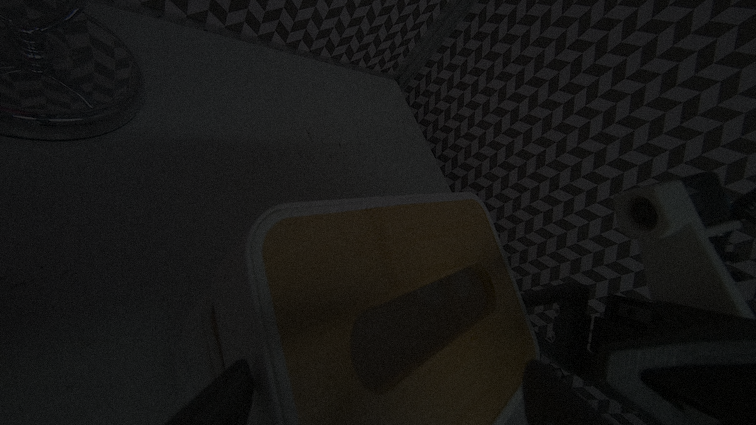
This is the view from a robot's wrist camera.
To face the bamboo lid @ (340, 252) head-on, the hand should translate 0.5 inches to the left and 0.5 inches up.
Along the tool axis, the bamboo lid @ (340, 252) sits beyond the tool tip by 1.6 inches.
